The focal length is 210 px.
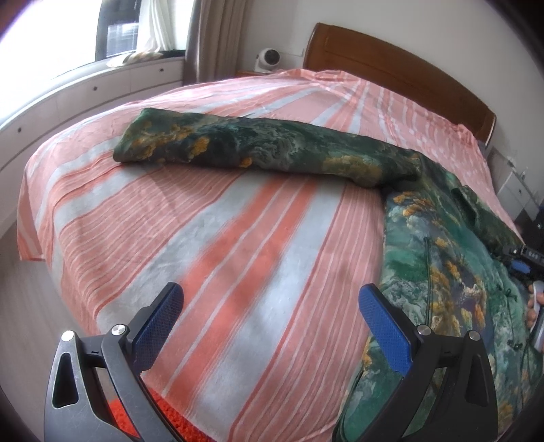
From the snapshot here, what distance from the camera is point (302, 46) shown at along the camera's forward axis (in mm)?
1496

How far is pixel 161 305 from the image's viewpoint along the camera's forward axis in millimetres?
83

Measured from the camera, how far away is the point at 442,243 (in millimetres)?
176

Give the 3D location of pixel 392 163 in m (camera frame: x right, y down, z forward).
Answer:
(0.176, -0.090, 0.257)

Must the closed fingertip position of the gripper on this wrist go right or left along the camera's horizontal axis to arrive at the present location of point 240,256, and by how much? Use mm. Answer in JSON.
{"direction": "left", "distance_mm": 24}

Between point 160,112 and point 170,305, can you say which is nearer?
point 170,305

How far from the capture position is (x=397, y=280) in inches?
5.87

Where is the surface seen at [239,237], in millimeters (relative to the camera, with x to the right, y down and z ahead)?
(-27, 10, 180)

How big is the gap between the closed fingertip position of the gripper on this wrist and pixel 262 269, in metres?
0.03

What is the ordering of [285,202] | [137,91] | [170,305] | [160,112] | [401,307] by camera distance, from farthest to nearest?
[137,91] > [160,112] > [285,202] > [401,307] > [170,305]

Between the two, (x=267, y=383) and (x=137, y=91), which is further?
(x=137, y=91)

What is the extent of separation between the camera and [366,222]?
22.3 centimetres

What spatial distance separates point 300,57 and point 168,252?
223.0 cm

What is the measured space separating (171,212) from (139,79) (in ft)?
5.94

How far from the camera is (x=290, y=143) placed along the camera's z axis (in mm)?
244

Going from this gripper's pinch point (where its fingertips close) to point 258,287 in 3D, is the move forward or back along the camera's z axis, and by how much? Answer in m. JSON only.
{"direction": "forward", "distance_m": 0.022}

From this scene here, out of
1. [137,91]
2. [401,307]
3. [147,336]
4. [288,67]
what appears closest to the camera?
[147,336]

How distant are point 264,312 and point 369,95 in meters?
1.54

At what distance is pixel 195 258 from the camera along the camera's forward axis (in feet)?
0.51

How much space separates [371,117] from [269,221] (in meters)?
0.79

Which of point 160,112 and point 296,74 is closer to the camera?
point 160,112

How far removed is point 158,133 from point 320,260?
237mm

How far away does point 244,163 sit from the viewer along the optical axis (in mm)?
225

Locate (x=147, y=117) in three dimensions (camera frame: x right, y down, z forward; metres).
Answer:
(-0.176, -0.154, 0.234)

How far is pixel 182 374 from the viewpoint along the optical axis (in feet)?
0.32

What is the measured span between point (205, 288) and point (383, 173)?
0.25 metres

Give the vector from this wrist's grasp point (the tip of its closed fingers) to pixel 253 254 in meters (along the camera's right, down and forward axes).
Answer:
(-0.014, -0.011, 0.041)
